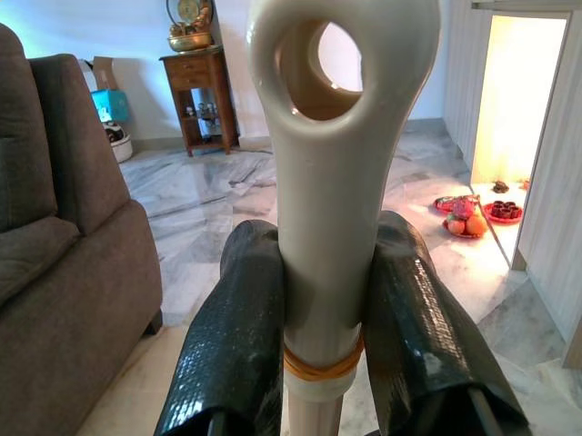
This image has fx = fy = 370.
[INFO] the spot at x=488, y=358 vs the spot at x=521, y=228 farther: the spot at x=521, y=228
[INFO] distance from camera to the cream broom handle at x=327, y=182: 65 mm
[INFO] the spot at x=563, y=47 range from camera: 880 mm
[INFO] point-to-point distance the cream broom handle at x=327, y=182–the spot at x=281, y=155: 10 mm
[INFO] range to the spot at x=317, y=162: 63 mm
[INFO] the spot at x=317, y=292 / the spot at x=16, y=66 distance: 972 mm
